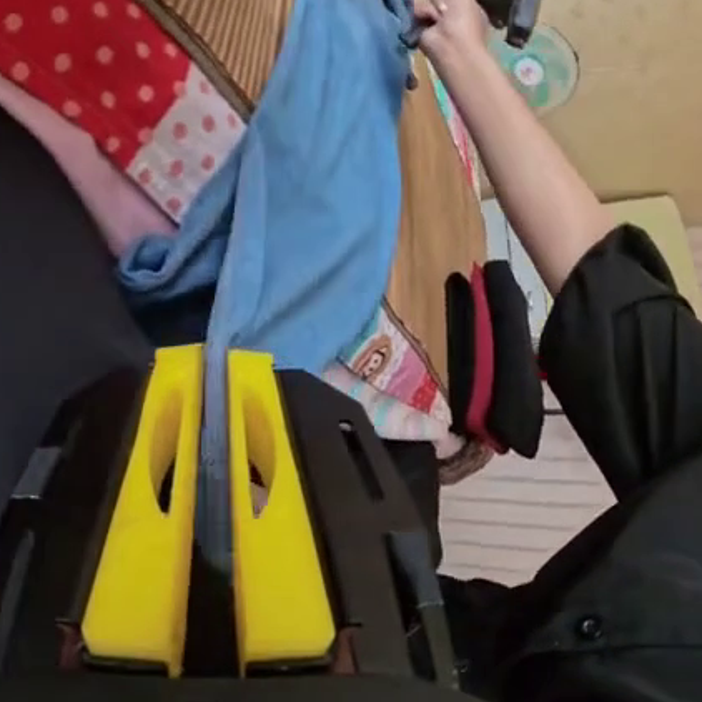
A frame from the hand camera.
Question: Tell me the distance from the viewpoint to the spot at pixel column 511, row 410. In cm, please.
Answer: That's 110.4 centimeters.

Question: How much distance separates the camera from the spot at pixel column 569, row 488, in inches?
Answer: Its depth is about 110.0 inches.

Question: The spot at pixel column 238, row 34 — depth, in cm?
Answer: I'd say 29.6 centimeters.

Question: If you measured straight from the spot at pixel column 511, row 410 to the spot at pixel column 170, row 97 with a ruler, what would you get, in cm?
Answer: Around 103.4 centimeters, point to point.

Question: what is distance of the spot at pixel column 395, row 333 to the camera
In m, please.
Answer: Its depth is about 0.650 meters.

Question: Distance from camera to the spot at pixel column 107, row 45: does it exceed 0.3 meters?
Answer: No

